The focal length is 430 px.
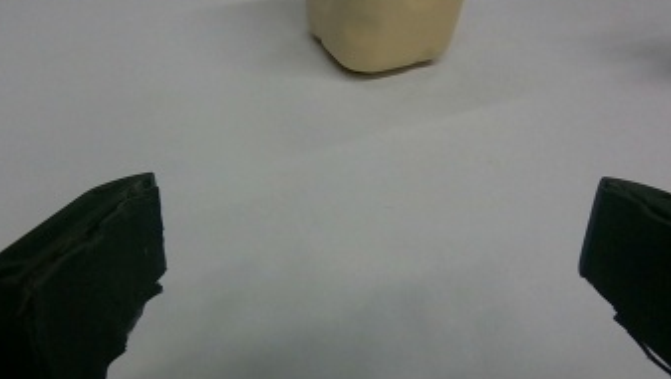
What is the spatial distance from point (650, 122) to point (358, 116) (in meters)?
0.18

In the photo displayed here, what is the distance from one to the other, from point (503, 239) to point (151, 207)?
16.4cm

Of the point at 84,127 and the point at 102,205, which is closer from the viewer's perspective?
the point at 102,205

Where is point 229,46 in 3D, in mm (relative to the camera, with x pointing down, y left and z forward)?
(-99, 74, 295)

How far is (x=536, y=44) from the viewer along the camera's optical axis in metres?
0.32

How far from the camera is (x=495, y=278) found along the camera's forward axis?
0.611ft

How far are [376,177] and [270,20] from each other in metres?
0.17

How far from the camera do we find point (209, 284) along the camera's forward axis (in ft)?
0.58

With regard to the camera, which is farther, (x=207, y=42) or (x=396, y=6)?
(x=207, y=42)

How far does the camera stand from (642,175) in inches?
9.25

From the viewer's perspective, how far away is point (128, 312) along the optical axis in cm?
7.4

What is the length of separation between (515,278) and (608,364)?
0.04 m

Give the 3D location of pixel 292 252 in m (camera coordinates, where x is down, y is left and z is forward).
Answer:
(0.027, 0.019, 0.188)

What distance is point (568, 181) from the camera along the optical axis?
228 millimetres

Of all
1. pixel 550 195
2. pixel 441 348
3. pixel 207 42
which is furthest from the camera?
pixel 207 42

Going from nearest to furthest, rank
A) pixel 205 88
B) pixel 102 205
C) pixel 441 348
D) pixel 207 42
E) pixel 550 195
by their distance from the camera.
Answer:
1. pixel 102 205
2. pixel 441 348
3. pixel 550 195
4. pixel 205 88
5. pixel 207 42

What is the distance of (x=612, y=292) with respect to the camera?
0.08 metres

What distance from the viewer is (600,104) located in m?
0.28

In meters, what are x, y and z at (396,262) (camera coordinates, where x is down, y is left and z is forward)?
(0.032, -0.026, 0.188)

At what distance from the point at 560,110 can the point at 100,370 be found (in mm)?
281

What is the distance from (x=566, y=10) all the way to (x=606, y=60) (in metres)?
0.08

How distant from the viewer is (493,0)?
0.37 m
